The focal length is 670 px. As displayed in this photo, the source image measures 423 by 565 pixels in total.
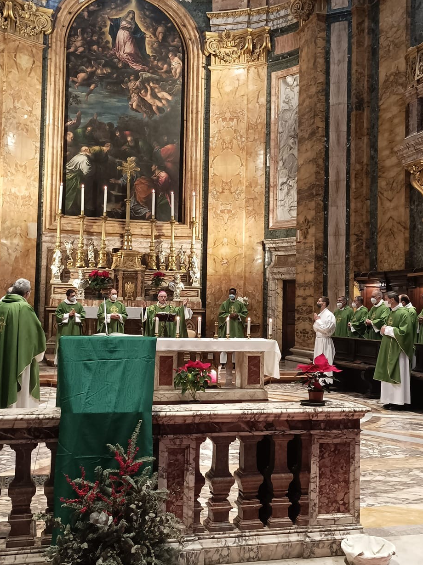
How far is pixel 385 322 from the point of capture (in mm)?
11649

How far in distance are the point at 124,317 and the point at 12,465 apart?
6.73m

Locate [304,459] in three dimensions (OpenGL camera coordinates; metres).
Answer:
(0.53, -1.01, -3.81)

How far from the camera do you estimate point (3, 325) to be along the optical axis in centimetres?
703

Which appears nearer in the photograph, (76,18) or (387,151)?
(387,151)

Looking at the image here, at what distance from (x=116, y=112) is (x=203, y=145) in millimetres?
2511

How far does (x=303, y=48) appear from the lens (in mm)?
16335

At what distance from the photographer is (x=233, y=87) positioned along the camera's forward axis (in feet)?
60.3

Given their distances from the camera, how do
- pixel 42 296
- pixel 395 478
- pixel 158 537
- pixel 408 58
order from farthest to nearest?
pixel 42 296 → pixel 408 58 → pixel 395 478 → pixel 158 537

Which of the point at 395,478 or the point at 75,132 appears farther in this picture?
the point at 75,132

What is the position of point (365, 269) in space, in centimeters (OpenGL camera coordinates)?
(339, 28, -1461)

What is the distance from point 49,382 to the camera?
11.6m

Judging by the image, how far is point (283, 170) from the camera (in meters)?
17.6

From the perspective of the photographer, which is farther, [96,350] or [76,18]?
[76,18]

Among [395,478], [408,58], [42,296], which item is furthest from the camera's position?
[42,296]

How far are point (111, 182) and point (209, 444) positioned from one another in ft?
37.7

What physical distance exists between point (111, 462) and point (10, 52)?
1499 cm

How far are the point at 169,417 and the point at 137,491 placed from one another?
43 centimetres

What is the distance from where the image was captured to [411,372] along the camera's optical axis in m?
10.5

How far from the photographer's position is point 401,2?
13742 millimetres

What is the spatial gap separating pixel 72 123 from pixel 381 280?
8932 millimetres

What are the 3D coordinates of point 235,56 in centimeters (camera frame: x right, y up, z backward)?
(67, 630, -1838)

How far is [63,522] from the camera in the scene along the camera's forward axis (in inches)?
134
